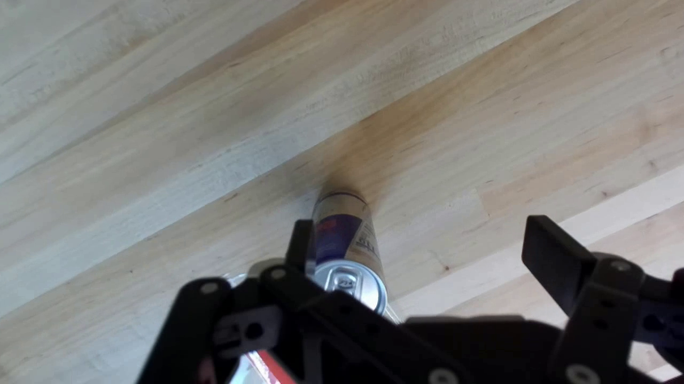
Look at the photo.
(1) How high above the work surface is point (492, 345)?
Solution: Approximately 10.0 inches.
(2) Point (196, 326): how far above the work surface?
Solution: Approximately 9.7 inches.
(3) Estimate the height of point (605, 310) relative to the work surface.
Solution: Approximately 9.9 inches.
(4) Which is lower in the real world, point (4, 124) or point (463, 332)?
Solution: Point (4, 124).
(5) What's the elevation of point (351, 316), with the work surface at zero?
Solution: Approximately 9.8 inches.
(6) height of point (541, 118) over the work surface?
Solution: Approximately 0.0 inches.
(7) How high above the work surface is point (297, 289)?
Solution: Approximately 9.2 inches.
